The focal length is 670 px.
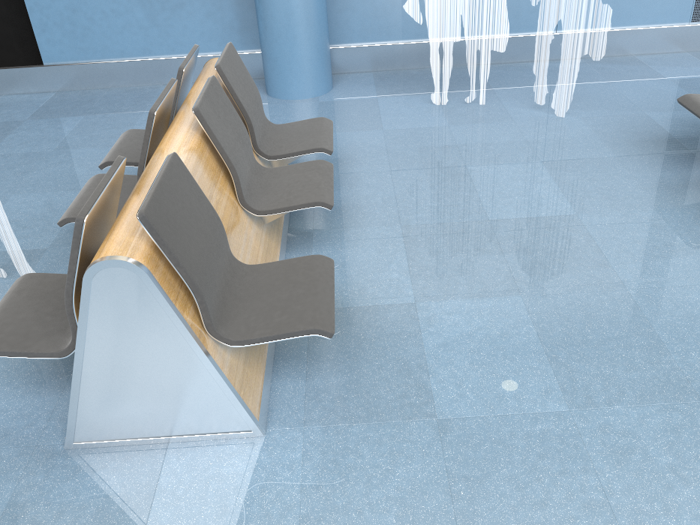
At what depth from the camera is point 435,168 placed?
4.32 meters

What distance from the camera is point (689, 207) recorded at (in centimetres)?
368

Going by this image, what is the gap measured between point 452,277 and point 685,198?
158cm

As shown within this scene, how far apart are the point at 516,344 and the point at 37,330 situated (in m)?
1.86

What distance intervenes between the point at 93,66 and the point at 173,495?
5.01 metres

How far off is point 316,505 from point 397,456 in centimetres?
33

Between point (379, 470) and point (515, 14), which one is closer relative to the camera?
point (379, 470)

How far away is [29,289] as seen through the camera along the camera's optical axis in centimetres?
261

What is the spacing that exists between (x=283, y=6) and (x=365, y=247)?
2.68 metres

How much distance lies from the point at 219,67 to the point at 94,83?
11.0ft

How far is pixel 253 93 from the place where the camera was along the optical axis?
150 inches

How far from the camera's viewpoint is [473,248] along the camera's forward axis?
136 inches

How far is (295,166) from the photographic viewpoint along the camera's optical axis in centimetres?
349

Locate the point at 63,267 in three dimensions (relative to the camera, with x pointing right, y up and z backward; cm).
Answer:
(-151, -3, -354)

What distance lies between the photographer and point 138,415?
7.77ft

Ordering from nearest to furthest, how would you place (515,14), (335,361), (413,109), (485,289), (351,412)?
(351,412)
(335,361)
(485,289)
(413,109)
(515,14)

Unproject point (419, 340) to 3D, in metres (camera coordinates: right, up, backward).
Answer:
(0.30, -0.34, -2.84)

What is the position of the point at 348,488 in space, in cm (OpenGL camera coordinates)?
(0, -75, -222)

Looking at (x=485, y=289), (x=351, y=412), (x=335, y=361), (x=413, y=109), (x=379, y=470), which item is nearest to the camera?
(x=379, y=470)

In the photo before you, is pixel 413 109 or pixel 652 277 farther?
pixel 413 109

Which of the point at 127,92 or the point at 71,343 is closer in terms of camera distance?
the point at 71,343

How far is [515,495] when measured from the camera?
215cm

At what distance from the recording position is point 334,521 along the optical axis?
6.93 ft
